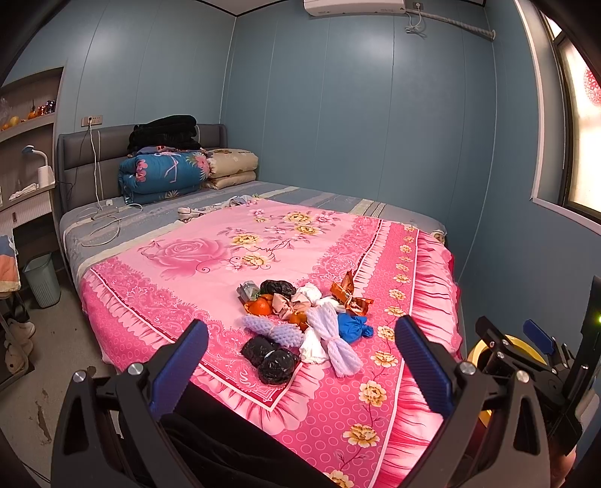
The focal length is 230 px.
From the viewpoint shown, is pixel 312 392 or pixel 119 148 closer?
pixel 312 392

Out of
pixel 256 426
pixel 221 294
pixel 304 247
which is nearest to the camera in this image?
pixel 256 426

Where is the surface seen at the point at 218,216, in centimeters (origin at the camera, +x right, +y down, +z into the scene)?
(-39.1, -18.3, 104.1)

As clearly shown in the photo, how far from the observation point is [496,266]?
932mm

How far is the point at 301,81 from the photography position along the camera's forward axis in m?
1.68

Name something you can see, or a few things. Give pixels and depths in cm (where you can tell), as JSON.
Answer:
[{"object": "charger cable", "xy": [119, 219]}, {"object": "tied black bag", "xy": [271, 360], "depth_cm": 34.5}, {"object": "pale green waste basket", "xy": [41, 279]}, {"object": "pink bedspread", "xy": [225, 263], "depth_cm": 70.9}, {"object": "black blanket", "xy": [163, 131], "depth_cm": 125.6}]

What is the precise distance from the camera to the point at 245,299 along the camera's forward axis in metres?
0.52

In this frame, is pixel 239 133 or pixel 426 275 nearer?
pixel 426 275

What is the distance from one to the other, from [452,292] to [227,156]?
190.4 cm

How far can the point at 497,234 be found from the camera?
1.00m

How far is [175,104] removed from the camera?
5.491 ft

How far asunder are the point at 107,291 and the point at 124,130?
1.66 m

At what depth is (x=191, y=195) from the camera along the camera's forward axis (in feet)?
5.15

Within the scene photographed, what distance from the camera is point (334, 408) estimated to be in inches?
11.82

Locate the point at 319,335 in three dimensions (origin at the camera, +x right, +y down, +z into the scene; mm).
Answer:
(36, 148, 411)

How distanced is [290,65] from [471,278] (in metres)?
2.39

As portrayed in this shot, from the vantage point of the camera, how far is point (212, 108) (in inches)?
82.39

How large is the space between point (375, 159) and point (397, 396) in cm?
173.5
